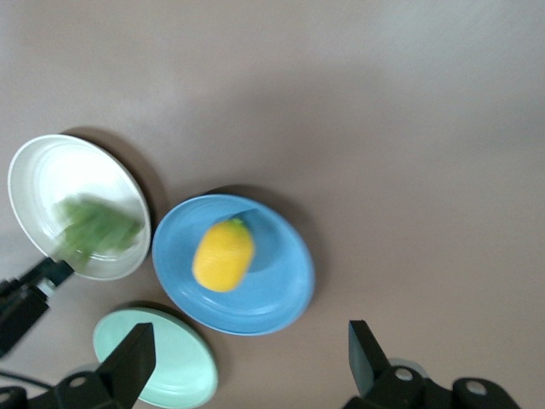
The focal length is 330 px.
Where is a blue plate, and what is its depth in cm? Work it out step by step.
Pixel: (272, 282)
Opposite edges: (175, 207), (291, 323)
Size in pixels = sqrt((291 - 175)**2 + (323 - 207)**2) = 164 px
Actual size ~ 20.0 cm
Depth = focal length * actual size / size in pixels = 330 * 20.0 / 164 = 40.2 cm
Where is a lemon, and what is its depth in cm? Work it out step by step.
Pixel: (223, 256)
Opposite edges: (207, 289), (241, 221)
Size in pixels = sqrt((241 - 207)**2 + (289 - 221)**2) = 76 px
Actual size ~ 8.1 cm
Depth = focal length * actual size / size in pixels = 330 * 8.1 / 76 = 35.2 cm
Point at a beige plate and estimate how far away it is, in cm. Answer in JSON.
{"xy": [51, 170], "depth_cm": 42.2}
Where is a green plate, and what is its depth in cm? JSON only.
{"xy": [171, 367], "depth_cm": 51.4}
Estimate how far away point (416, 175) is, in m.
0.334
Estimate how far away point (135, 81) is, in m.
0.363
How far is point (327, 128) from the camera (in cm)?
33.6
